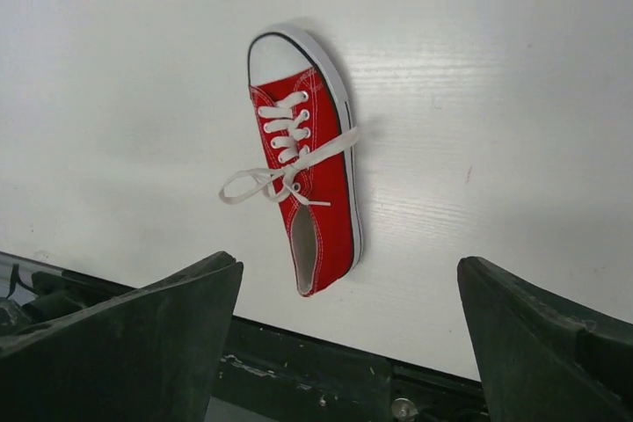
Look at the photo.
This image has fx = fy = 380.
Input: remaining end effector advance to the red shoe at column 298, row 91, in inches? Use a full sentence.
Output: Ignoring sideways offset, the red shoe at column 298, row 91 is ahead of the fingertips along the gripper's pointing direction by 8.7 inches.
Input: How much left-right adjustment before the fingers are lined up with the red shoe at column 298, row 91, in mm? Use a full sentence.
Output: The lateral shift required before the jaws line up with the red shoe at column 298, row 91 is 48 millimeters to the left.
